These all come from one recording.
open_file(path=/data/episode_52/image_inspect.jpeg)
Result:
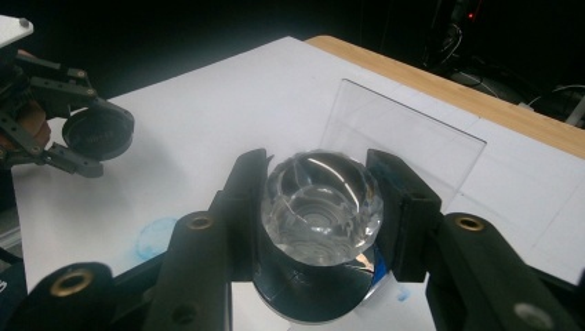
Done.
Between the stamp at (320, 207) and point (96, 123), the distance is 27.3 cm.
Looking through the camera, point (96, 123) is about 27.5 cm away.
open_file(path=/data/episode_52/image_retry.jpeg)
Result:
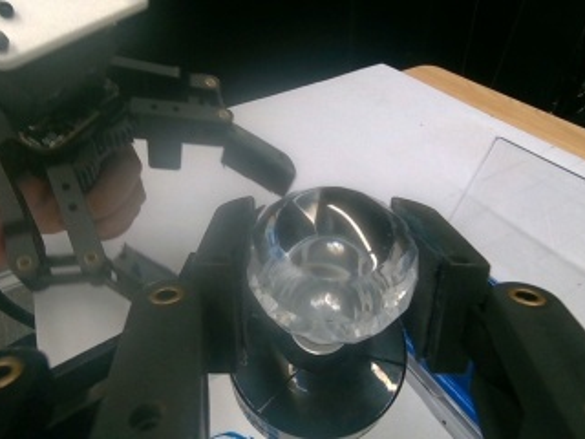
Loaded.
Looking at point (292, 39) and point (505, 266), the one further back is point (292, 39).
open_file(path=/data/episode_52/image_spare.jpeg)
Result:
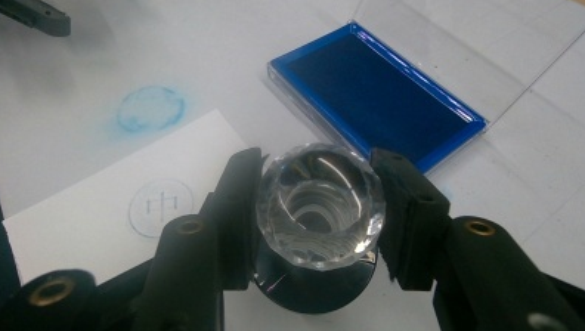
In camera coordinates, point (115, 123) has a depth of 22.6 cm.
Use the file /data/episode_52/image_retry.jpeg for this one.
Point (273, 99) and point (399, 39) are 114.2 cm apart.
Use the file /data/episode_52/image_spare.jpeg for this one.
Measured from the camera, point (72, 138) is 21.9 cm away.
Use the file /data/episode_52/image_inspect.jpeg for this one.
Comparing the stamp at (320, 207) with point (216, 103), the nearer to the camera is the stamp at (320, 207).
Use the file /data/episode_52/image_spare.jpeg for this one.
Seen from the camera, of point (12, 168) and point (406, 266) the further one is point (12, 168).
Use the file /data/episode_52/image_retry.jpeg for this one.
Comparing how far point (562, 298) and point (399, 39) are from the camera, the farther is point (399, 39).
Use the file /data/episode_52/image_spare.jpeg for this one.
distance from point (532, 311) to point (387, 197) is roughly 4.3 cm
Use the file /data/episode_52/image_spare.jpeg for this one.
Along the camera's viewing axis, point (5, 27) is 27.8 cm out.
